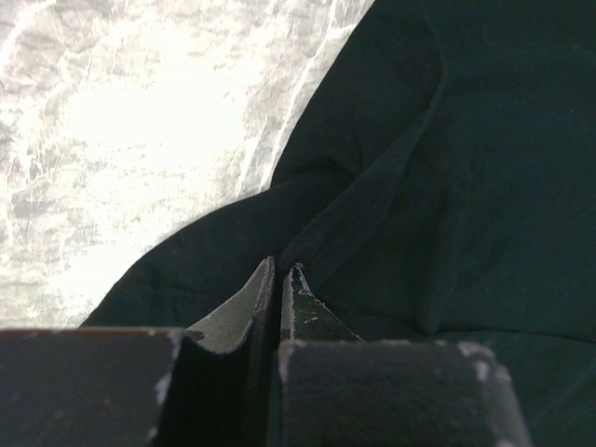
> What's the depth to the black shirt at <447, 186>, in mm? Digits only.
225
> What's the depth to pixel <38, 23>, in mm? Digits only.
180
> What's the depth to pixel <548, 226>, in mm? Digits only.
241
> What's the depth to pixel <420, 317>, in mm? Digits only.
233
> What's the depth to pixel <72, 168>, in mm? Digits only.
190
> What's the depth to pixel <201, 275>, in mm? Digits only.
205
